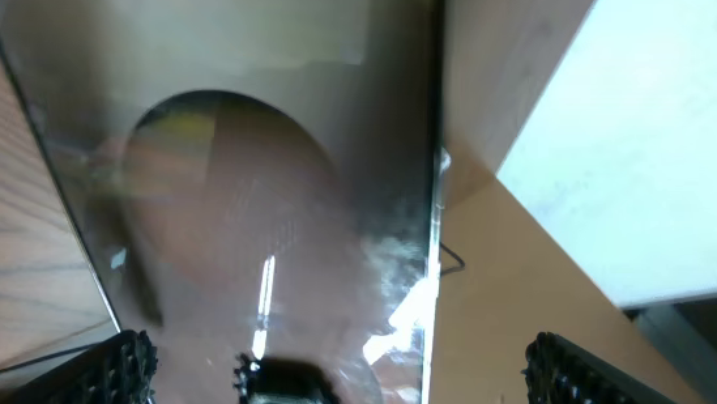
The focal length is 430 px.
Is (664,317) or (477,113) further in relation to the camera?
(664,317)

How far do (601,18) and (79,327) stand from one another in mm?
637

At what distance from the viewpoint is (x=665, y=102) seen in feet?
1.61

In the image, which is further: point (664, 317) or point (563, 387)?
point (664, 317)

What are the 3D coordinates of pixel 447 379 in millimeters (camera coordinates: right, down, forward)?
(173, 348, 831)

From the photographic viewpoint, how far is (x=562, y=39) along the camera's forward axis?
521 mm

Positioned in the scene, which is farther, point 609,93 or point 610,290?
point 610,290

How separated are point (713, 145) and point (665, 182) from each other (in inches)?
3.92

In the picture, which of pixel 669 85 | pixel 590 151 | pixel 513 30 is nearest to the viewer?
pixel 513 30

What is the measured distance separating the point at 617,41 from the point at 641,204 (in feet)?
0.83

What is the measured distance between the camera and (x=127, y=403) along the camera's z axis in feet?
0.29

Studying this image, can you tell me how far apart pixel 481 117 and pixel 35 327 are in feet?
1.77

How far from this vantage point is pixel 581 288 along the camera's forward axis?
0.87 metres

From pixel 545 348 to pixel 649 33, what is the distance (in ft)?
1.62

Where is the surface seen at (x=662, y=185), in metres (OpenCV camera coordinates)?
(0.401, -0.022, 0.570)

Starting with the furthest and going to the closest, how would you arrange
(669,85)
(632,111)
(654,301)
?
(654,301), (632,111), (669,85)

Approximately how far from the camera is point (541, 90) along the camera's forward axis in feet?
2.14

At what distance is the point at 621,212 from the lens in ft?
2.23

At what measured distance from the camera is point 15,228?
0.23 m

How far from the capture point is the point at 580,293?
34.01 inches

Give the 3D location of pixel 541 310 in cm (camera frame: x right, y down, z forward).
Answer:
(36.6, 21.8, 86.0)

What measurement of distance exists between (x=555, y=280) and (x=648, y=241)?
24.2cm

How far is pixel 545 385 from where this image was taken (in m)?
0.10
